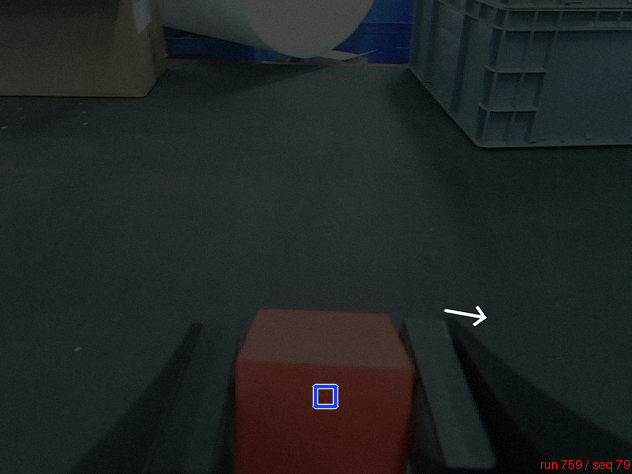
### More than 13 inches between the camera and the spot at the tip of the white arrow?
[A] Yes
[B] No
A

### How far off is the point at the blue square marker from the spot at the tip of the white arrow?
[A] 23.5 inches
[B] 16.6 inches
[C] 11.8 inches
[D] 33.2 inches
B

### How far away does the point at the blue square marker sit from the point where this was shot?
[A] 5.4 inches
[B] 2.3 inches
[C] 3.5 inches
C

